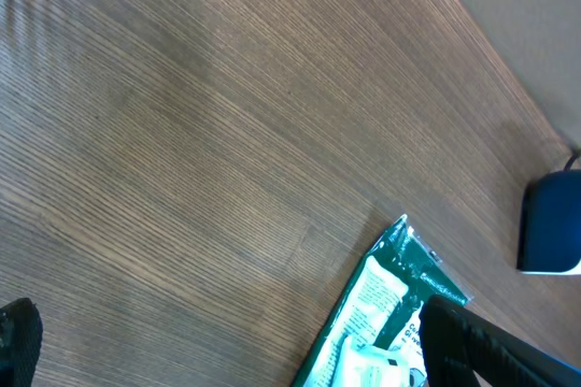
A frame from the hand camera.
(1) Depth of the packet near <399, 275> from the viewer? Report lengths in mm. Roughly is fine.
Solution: Around 309mm.
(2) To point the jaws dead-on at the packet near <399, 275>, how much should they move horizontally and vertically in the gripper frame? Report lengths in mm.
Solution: Right by 143mm, down by 129mm.
